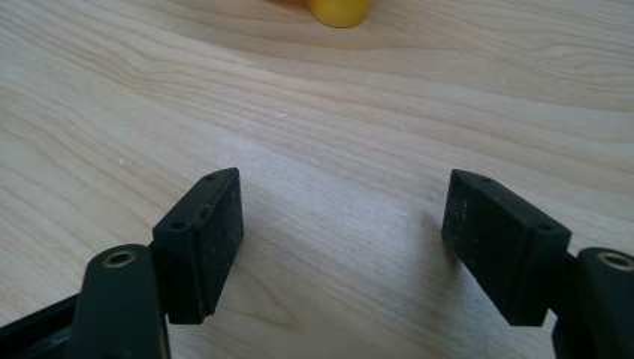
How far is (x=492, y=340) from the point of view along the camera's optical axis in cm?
9.1

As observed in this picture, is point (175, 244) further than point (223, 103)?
No

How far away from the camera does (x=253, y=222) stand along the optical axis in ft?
0.352

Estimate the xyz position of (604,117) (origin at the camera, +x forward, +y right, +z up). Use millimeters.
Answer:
(129, 116, 25)

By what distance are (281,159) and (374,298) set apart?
2.24 inches

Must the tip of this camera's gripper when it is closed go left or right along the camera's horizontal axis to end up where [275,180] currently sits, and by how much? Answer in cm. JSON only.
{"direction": "left", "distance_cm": 2.3}

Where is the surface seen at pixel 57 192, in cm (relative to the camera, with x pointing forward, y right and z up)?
(11.2, -9.0, -0.5)

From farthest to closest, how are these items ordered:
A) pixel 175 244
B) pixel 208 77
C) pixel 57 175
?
pixel 208 77
pixel 57 175
pixel 175 244

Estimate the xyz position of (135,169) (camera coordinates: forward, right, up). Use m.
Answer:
(0.117, -0.065, 0.003)

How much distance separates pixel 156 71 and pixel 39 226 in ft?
0.245

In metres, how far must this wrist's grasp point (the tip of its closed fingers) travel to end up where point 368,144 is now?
0.025

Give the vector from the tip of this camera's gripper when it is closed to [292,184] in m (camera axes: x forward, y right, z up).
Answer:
(0.002, -0.017, 0.005)

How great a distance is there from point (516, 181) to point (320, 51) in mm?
96

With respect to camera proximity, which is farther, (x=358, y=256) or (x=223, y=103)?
(x=223, y=103)

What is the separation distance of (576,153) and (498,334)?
77 millimetres

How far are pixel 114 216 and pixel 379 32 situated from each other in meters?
0.135

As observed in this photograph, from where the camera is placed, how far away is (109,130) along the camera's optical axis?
0.125m

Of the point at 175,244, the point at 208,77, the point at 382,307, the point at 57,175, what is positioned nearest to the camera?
the point at 175,244

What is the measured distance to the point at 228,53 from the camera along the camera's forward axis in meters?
0.146

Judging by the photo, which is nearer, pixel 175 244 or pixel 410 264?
pixel 175 244

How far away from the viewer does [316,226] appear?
0.107m

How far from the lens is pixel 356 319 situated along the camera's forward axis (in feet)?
0.306

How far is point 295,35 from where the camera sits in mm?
152

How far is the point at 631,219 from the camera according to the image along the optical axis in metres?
0.108

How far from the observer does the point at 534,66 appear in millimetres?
143

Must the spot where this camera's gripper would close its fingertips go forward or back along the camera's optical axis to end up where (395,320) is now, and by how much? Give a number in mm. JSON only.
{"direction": "back", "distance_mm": 19}

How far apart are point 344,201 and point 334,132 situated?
29mm
